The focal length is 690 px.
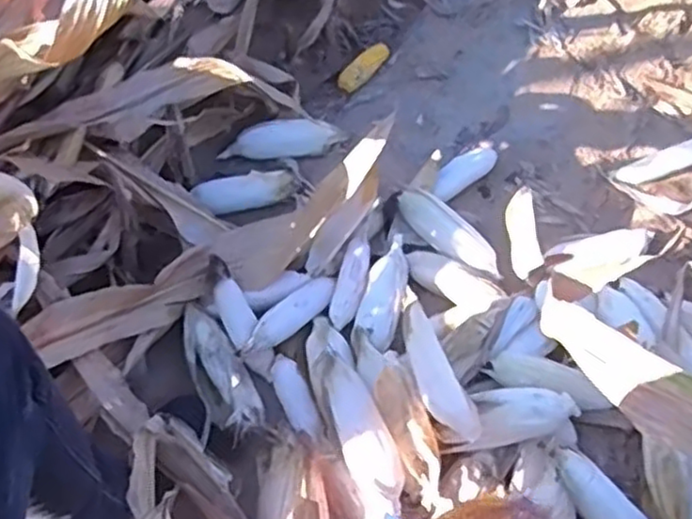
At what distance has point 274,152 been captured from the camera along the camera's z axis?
1.31 metres

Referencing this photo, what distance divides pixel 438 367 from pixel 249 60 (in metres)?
0.70

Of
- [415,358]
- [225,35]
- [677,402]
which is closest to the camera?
[677,402]

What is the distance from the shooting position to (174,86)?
104.5 cm

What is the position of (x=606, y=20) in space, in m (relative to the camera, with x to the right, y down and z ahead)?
(0.588, -0.539, 1.553)

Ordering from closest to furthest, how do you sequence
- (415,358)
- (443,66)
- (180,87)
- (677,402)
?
(677,402)
(415,358)
(180,87)
(443,66)

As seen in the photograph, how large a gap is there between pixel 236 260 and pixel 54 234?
27.9 centimetres

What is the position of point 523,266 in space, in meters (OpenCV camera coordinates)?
(0.285, 0.011, 1.111)

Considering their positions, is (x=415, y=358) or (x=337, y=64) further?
(x=337, y=64)

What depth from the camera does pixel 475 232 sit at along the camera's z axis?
1.15 metres

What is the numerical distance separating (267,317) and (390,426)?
0.26 m

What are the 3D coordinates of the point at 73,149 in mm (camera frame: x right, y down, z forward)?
(-407, -164, 1031)

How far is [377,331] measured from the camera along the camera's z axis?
1030 millimetres

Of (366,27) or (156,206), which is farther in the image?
(366,27)

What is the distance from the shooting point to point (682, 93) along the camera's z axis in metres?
1.43

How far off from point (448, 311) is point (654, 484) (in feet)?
1.21

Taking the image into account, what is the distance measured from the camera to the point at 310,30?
1.33 metres

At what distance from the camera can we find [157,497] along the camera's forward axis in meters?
0.84

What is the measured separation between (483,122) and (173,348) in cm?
74.2

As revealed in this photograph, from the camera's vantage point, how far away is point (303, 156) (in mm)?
1310

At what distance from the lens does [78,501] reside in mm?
725

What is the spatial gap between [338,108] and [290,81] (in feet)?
0.41

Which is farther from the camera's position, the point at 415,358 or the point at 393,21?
the point at 393,21
